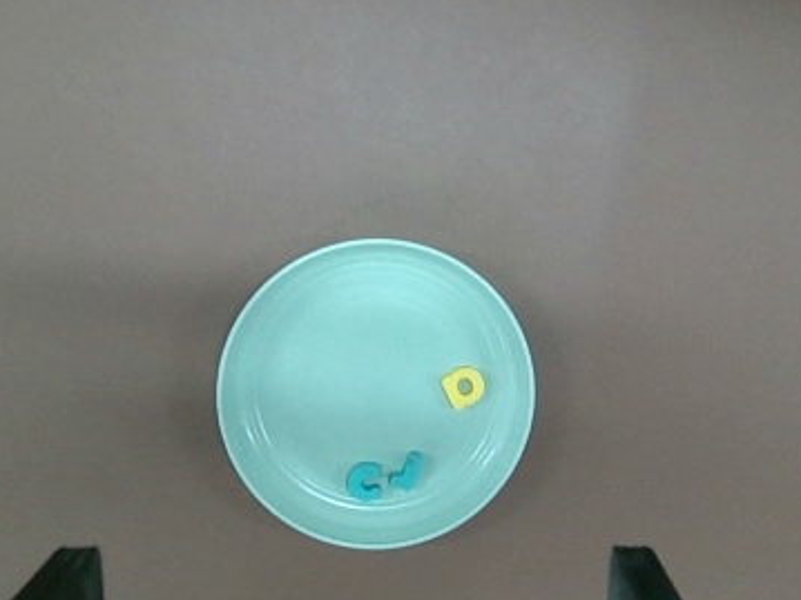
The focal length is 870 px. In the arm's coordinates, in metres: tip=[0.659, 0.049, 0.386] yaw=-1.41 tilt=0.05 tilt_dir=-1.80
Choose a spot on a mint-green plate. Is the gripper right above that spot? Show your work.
Mint-green plate: pixel (340, 353)
Where the gripper would land: (367, 272)
Gap right in the picture: about -0.020 m
Gap up in the picture: about -0.053 m
Picture right, in the arm's axes = (cos(yaw), sin(yaw)) = (cos(-1.41), sin(-1.41)) = (0.160, -0.987)
Picture up, in the arm's axes = (-sin(yaw), cos(yaw)) = (0.987, 0.160)
Move = gap right * picture right + gap up * picture up = -0.020 * (0.160, -0.987) + (-0.053) * (0.987, 0.160) = (-0.056, 0.011) m
Goal = tip + move = (0.659, 0.049) + (-0.056, 0.011) = (0.603, 0.060) m
Length of the move = sqrt((-0.056)^2 + 0.011^2) = 0.057 m
Lined up (within 0.02 m)? 0.057 >= 0.02, so no
